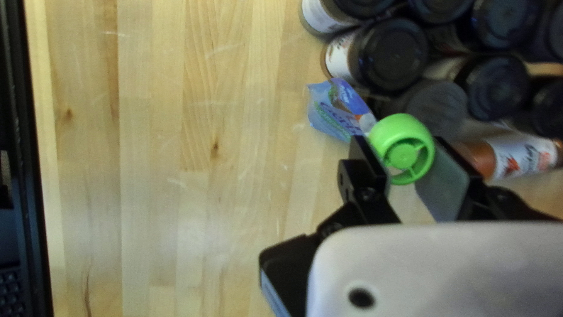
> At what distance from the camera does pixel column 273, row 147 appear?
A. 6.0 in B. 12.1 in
B.
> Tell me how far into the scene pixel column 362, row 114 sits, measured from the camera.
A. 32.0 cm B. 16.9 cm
B.
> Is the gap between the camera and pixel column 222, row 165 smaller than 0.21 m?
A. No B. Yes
A.
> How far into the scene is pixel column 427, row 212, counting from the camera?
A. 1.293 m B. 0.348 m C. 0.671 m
B.
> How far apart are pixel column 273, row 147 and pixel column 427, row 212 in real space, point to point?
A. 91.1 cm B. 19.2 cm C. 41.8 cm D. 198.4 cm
B.
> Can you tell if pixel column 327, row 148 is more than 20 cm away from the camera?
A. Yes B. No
A.
